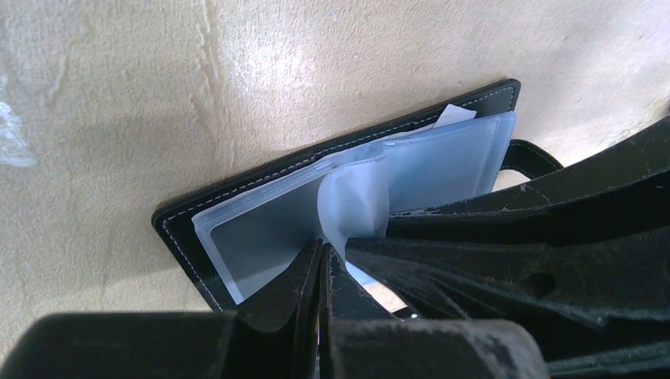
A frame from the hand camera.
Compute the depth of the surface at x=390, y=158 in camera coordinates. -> approx. 13.7 cm
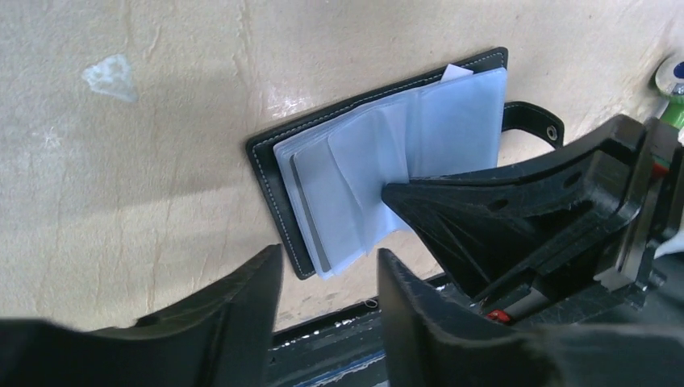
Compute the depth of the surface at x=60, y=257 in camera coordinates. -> approx. 15.4 cm
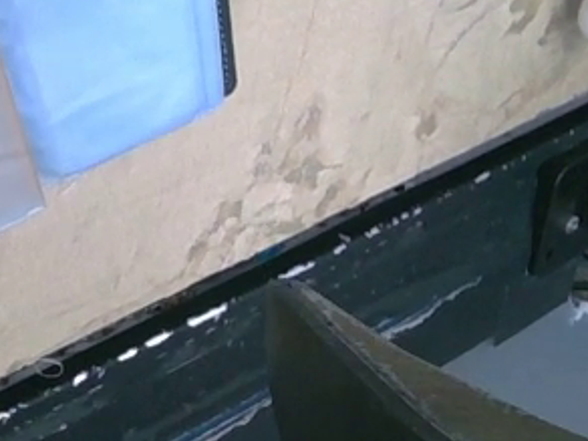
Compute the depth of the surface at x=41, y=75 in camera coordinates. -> approx. 22.6 cm
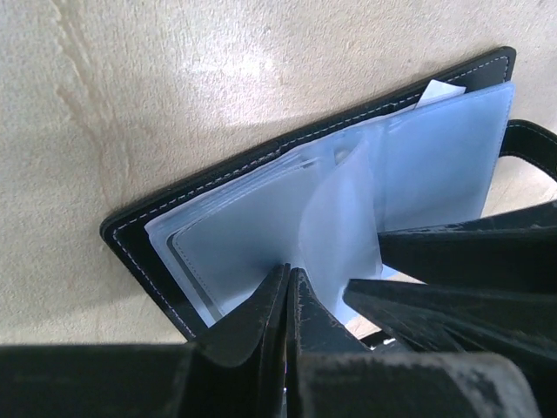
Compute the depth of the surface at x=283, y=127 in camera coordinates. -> approx. 12.0 cm
